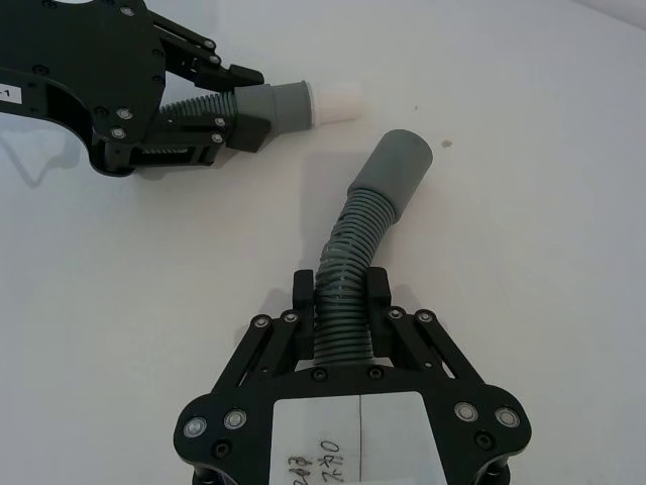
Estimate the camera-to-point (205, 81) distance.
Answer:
7.2 inches
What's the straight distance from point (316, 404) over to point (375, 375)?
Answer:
0.8 inches
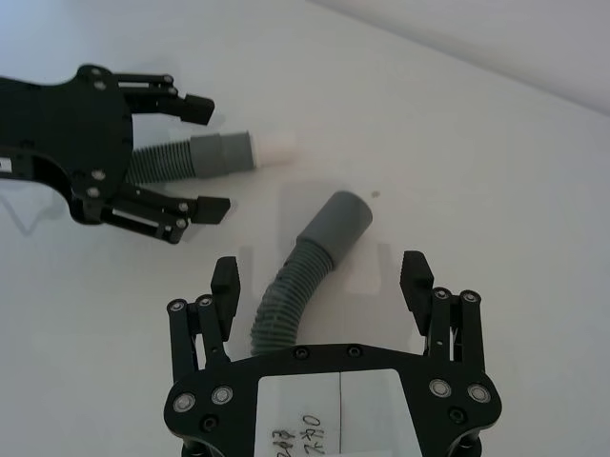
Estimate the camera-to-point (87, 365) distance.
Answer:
8.0 inches
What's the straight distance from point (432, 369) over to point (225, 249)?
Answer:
6.4 inches
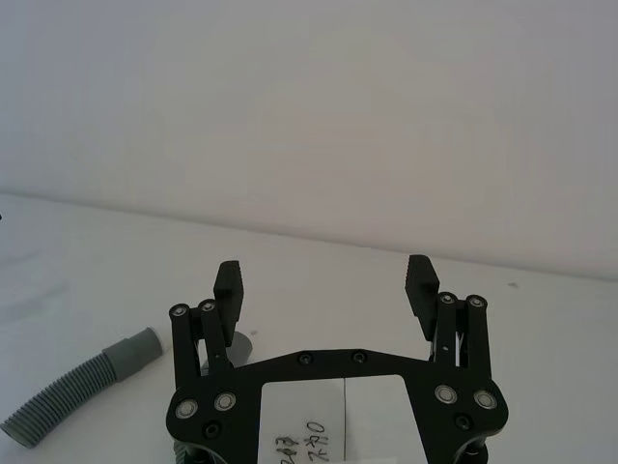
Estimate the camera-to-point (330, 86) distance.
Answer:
16.5 inches
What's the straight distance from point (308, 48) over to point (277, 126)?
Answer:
3.7 inches
